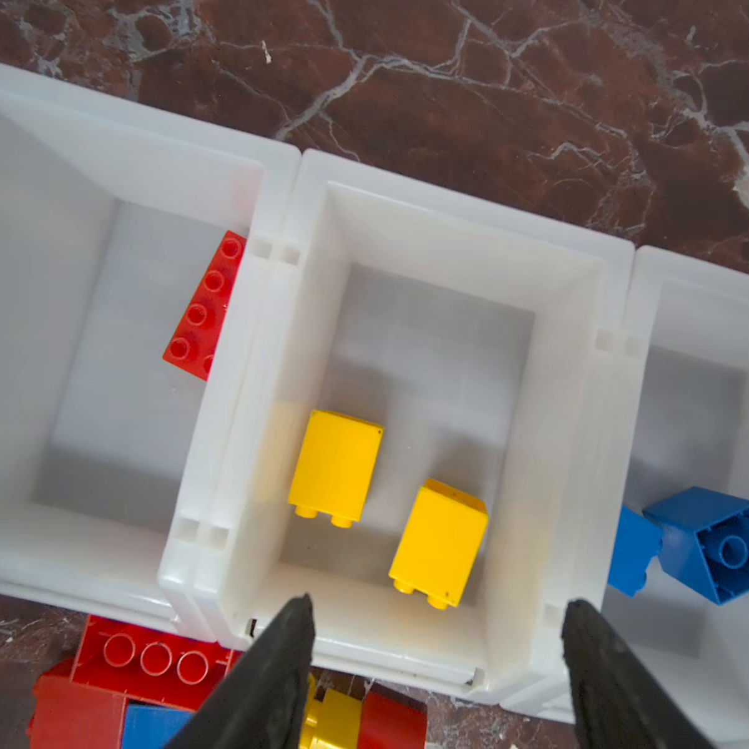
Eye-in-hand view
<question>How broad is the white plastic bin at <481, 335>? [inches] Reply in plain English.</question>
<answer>The white plastic bin at <481, 335>: about 5.1 in.</answer>
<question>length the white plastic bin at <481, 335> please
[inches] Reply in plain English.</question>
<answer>It measures roughly 7.2 in.</answer>
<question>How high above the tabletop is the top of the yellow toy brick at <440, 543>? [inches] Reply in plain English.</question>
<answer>Its top is 1.4 in up.</answer>
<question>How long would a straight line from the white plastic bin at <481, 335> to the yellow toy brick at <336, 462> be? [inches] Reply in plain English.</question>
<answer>Around 3.7 in, point to point.</answer>
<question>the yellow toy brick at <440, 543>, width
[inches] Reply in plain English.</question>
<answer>Probably around 1.3 in.</answer>
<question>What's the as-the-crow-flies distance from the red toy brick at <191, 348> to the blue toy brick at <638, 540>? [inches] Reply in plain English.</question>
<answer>About 8.5 in, straight-line.</answer>
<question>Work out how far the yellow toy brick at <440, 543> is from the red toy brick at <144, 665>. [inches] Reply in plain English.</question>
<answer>~5.5 in</answer>
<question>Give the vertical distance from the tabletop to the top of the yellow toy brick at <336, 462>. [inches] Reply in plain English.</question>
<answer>It reaches 1.5 in.</answer>
